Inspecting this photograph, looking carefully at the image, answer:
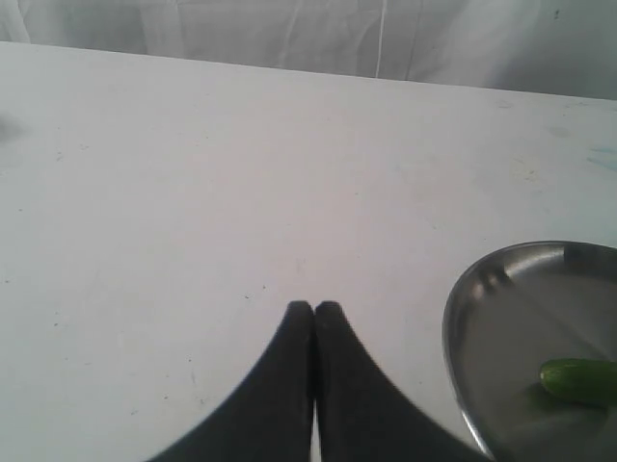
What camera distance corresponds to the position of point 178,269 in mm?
349

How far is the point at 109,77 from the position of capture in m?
0.651

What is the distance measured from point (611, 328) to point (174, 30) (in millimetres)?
680

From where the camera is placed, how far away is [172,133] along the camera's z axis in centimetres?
52.9

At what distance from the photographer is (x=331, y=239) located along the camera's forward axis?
393 mm

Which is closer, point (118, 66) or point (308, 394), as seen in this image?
point (308, 394)

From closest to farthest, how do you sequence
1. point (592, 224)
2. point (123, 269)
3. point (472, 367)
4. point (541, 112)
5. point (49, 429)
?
point (49, 429)
point (472, 367)
point (123, 269)
point (592, 224)
point (541, 112)

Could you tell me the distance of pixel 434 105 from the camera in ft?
2.181

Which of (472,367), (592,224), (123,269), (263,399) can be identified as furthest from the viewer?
(592,224)

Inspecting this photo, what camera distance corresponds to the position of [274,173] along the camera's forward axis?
47.4 cm

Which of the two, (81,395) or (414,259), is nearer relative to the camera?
(81,395)

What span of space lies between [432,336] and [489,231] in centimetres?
14.6

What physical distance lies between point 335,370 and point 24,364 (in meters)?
0.262

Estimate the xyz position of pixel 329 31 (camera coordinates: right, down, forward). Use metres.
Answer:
(0.033, -0.266, 0.709)

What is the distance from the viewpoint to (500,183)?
493mm

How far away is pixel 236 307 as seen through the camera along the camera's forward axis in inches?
12.71

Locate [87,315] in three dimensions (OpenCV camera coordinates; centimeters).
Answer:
(-14.2, 6.8, 30.9)

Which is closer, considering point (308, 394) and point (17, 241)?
point (308, 394)

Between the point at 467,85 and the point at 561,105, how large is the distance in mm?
136

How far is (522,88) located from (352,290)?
0.539m

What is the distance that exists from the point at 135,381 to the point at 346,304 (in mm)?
143

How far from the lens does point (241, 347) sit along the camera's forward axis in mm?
296

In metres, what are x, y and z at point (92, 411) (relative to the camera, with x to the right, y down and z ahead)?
(-0.115, 0.108, 0.256)
